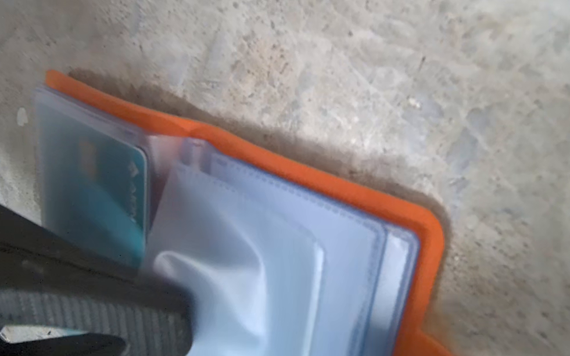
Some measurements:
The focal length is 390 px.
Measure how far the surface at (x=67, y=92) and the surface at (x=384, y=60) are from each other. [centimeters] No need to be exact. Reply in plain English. The 3D distance between the surface at (x=67, y=92) and the surface at (x=384, y=60) comes to 12 cm.
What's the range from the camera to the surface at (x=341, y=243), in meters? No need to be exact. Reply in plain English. From where the picture was taken, the surface at (x=341, y=243) is about 0.09 m away.
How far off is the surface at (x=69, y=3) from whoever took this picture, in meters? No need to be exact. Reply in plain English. The z-distance from the camera to the surface at (x=69, y=3) is 0.15 m.
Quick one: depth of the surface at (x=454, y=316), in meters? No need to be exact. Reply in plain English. From where the picture was taken, the surface at (x=454, y=316) is about 0.09 m away.
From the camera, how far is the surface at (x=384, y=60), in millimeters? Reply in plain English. Measured from the camera, the surface at (x=384, y=60) is 87 mm away.
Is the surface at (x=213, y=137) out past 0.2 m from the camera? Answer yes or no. no
